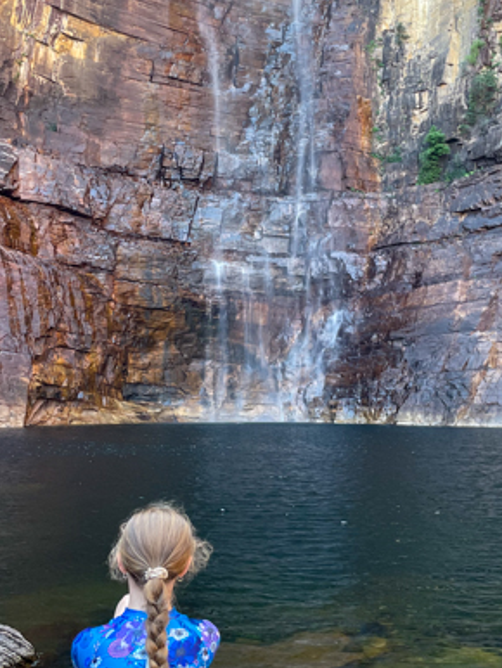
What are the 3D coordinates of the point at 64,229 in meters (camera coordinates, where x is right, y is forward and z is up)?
(-12.78, 49.50, 7.20)

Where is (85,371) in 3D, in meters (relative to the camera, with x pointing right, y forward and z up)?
(-10.98, 47.81, -2.48)

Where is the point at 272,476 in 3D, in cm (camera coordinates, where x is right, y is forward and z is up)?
(67, 2198, -439)

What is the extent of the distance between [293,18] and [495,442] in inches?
1698

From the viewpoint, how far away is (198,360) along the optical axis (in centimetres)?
5365

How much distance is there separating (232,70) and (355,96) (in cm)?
1030

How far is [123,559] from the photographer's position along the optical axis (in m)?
2.92

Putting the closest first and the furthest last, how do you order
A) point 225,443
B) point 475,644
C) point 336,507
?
point 475,644, point 336,507, point 225,443

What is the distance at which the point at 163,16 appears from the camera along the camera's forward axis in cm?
5633

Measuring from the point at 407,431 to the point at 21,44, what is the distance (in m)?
37.1

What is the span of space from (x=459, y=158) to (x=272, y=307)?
687 inches

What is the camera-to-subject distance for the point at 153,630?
8.28 feet

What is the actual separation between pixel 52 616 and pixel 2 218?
40.8m

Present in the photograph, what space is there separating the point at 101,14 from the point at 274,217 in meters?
19.7

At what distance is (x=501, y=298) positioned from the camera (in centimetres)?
4523

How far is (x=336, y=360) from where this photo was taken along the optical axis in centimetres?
5326

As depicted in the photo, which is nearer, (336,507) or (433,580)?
(433,580)

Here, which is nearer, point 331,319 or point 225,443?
point 225,443

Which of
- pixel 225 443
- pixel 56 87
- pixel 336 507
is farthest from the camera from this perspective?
pixel 56 87

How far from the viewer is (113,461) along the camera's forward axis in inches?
1007

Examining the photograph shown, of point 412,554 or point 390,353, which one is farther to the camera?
point 390,353

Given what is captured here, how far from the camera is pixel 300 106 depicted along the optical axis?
195 ft

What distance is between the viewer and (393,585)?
34.1ft
